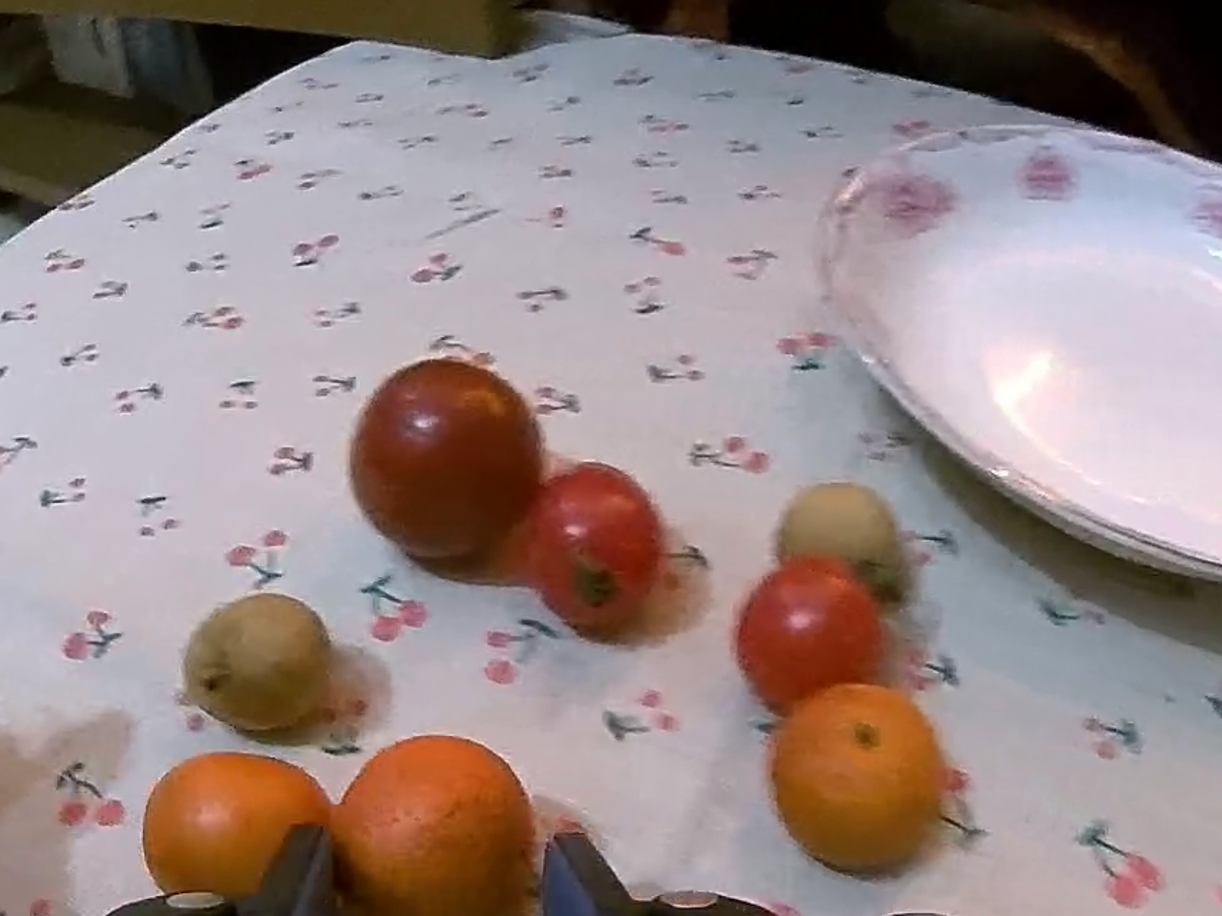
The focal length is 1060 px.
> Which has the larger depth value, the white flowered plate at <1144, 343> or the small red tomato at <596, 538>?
the white flowered plate
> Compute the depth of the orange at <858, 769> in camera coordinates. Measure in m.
around 0.160m
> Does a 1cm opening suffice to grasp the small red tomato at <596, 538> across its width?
no
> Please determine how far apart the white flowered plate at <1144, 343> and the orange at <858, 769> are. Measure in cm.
around 17.0cm
